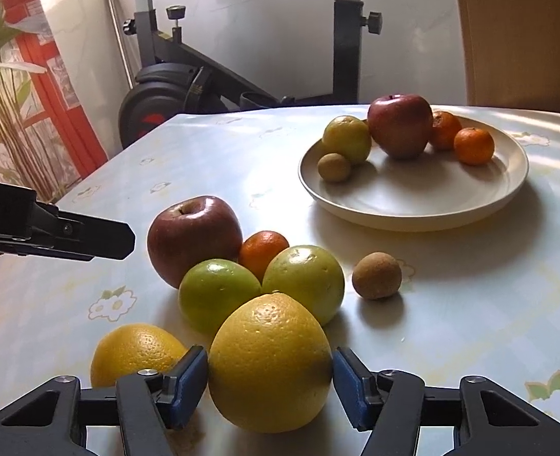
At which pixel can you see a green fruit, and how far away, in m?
(346, 138), 0.336 m

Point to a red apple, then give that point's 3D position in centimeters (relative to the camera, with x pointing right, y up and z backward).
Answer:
(401,124), at (10.4, 9.1, -31.2)

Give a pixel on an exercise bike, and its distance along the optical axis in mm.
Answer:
(196, 75), 990 mm

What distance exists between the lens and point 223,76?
0.98m

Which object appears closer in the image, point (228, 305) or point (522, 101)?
point (228, 305)

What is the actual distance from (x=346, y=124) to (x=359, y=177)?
51mm

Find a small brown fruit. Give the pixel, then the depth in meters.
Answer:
[333, 167], 0.327 meters

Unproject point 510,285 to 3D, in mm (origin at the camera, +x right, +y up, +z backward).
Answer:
(141, -32, -202)

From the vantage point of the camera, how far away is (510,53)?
0.41 m

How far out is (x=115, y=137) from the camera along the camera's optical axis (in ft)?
4.36

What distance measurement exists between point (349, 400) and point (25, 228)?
0.13 meters

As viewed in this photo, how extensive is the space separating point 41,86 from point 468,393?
3.237ft

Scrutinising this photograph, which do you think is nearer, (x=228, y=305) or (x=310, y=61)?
(x=228, y=305)

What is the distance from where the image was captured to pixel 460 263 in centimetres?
22.9

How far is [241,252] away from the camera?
0.25m

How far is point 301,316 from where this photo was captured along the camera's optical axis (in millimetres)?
130

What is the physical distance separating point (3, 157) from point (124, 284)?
0.65 metres

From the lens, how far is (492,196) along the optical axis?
267 mm

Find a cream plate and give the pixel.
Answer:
(416, 202)

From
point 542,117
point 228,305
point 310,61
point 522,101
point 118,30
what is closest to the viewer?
point 228,305

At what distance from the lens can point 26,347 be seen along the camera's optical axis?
261 millimetres

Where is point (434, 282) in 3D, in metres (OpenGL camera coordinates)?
(0.095, -0.032, -0.223)
